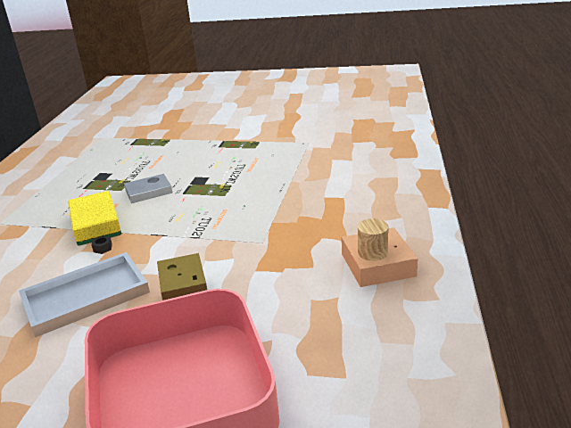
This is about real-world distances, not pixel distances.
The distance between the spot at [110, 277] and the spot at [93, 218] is 13.4cm.
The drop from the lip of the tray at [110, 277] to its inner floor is 1.0cm.
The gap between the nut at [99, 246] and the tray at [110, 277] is 4.3cm.
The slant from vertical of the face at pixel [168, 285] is 89°.
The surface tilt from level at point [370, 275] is 90°.
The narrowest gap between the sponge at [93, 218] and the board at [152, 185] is 2.9cm.
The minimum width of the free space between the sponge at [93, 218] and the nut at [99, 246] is 0.9cm.
